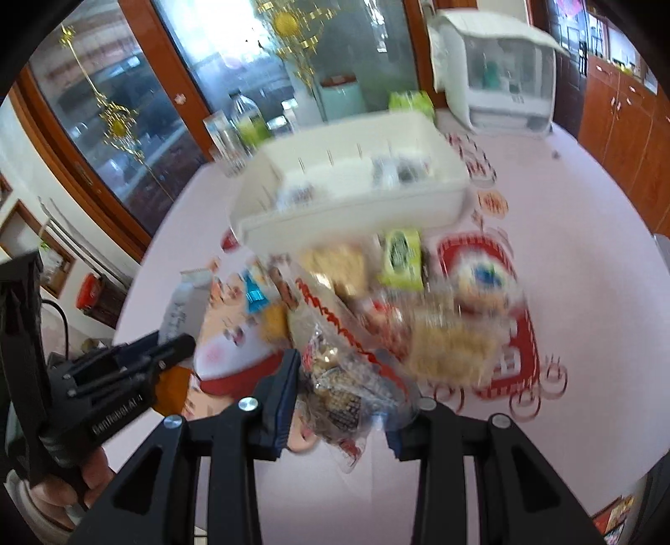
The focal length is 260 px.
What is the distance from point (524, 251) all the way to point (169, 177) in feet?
6.05

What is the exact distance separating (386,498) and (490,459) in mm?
187

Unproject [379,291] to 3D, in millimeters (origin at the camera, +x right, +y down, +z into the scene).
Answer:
(50, 3, 290)

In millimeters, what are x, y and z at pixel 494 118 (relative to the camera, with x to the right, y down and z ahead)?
(340, -365, 378)

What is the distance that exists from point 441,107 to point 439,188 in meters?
0.49

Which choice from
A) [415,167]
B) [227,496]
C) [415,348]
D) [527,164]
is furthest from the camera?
[527,164]

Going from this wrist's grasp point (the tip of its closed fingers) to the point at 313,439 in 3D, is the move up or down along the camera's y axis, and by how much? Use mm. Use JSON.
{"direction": "down", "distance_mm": 114}

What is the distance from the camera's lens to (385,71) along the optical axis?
476 millimetres

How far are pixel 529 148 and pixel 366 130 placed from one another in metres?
0.36

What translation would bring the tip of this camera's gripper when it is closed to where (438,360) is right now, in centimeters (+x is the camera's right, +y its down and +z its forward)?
(8.8, 2.6, 7.4)

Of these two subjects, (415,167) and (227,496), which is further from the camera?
(415,167)

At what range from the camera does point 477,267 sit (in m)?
0.23

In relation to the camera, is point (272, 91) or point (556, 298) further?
point (272, 91)

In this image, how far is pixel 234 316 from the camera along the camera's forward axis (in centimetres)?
32.7

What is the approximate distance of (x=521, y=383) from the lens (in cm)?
19.4

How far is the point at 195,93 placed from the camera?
474 mm

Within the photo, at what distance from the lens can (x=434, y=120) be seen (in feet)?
1.43

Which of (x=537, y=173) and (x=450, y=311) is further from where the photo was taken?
(x=537, y=173)

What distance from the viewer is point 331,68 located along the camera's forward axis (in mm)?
474

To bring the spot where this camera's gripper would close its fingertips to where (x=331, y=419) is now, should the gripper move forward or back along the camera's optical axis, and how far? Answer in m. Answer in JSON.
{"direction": "back", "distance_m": 0.038}

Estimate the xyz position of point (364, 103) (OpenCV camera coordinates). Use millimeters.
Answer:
(68, -433, 482)

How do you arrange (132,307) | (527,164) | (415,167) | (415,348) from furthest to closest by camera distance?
(132,307), (527,164), (415,167), (415,348)

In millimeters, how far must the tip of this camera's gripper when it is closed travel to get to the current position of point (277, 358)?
170

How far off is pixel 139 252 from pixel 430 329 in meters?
1.39

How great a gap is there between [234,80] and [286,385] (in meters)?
0.75

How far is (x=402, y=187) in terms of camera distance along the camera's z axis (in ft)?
0.82

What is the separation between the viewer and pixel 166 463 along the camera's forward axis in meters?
0.05
